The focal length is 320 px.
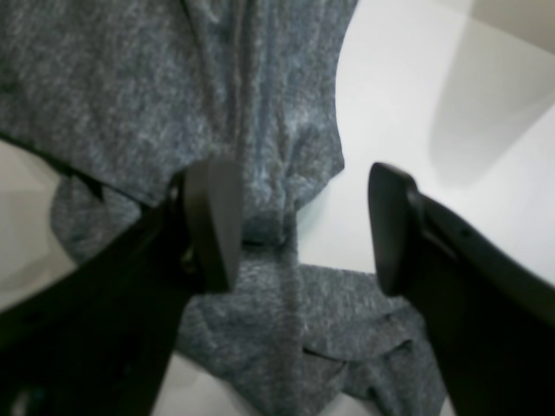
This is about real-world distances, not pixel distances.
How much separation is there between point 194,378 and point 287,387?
0.049m

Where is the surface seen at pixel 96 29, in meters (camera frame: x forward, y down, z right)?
(0.158, -0.085, -0.085)

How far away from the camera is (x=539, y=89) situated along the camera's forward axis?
0.283m

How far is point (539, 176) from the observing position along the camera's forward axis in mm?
276

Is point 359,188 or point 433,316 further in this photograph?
point 359,188

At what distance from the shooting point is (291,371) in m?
0.172

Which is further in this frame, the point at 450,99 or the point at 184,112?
the point at 450,99

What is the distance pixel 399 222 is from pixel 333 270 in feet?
0.362

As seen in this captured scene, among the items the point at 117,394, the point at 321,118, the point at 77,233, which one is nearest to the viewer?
the point at 117,394

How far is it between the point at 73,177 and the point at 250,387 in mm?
137

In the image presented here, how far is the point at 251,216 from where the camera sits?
0.551 feet

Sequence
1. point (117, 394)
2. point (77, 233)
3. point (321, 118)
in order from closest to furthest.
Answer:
point (117, 394)
point (77, 233)
point (321, 118)

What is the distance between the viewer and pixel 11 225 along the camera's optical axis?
0.486 ft

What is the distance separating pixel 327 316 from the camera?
184 mm

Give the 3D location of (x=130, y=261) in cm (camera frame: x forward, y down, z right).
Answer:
(7.0, 1.1, -3.1)

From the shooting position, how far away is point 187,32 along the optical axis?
0.172 m

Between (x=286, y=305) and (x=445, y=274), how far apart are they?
114 mm

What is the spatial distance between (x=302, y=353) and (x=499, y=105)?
0.262 metres

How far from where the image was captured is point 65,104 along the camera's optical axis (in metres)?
0.152

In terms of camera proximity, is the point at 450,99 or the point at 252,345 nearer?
the point at 252,345

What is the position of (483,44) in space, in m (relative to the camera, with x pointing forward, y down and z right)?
(0.256, -0.141, 0.176)

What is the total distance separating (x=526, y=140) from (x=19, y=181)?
36.8 centimetres

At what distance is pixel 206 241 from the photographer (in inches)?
3.22
